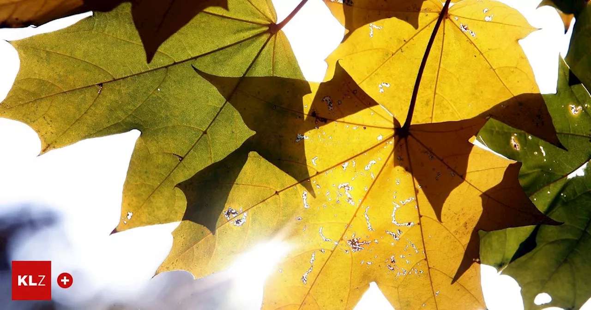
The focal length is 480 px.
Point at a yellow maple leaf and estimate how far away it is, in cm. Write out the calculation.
Location: (350, 198)
Opposite edges: (181, 183), (554, 222)
Span in the image = √((554 − 181)² + (222 − 183)²) = 375 px
Physical span ≈ 14.0 cm
Depth = focal length × physical span ÷ span in the image = 480 × 14.0 ÷ 375 = 17.9 cm
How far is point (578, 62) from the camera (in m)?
0.18
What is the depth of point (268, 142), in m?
0.17
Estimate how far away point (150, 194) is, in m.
0.18
